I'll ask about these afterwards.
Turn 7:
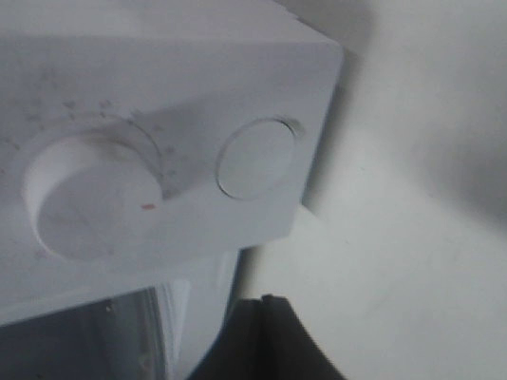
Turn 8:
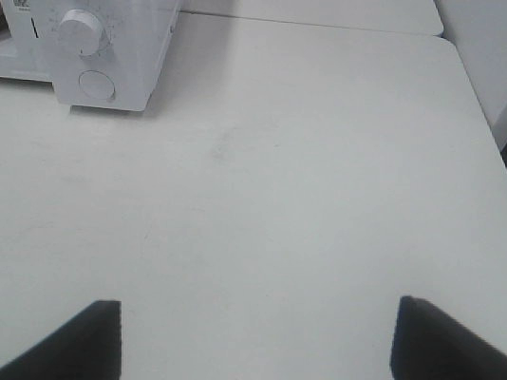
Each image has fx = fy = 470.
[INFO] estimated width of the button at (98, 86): 0.035 m.
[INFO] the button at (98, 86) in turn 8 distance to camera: 0.490 m.
